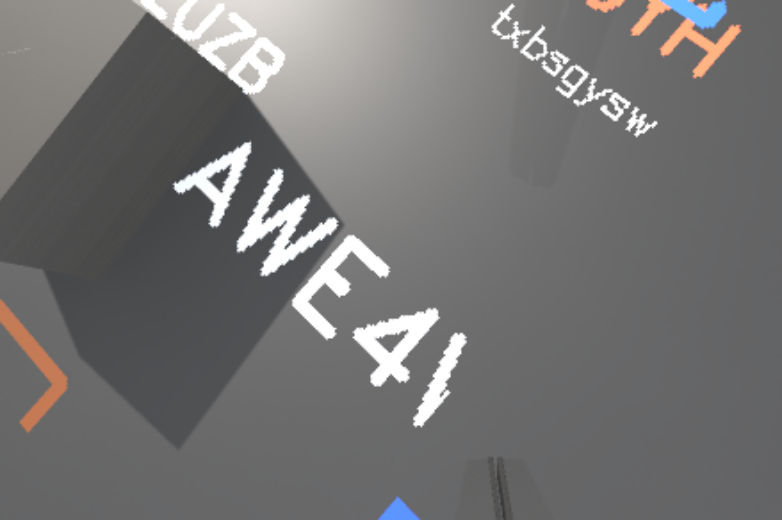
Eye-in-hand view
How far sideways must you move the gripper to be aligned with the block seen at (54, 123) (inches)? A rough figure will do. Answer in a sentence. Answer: The horizontal offset in the image from the tool tip to the block seen at (54, 123) is 3 in left.
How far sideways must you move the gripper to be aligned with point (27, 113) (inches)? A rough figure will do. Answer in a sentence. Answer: The horizontal offset in the image from the tool tip to point (27, 113) is 4 in left.
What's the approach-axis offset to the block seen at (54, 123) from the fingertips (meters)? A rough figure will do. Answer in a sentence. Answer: The along-axis distance from the fingertips to the block seen at (54, 123) works out to 0.03 m.
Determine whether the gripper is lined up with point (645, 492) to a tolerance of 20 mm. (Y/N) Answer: N.
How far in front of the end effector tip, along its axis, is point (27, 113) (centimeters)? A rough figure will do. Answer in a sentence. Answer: Along where the gripper points, the separation between its tips and point (27, 113) is 3 cm.
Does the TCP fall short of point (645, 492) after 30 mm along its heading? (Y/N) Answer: N.
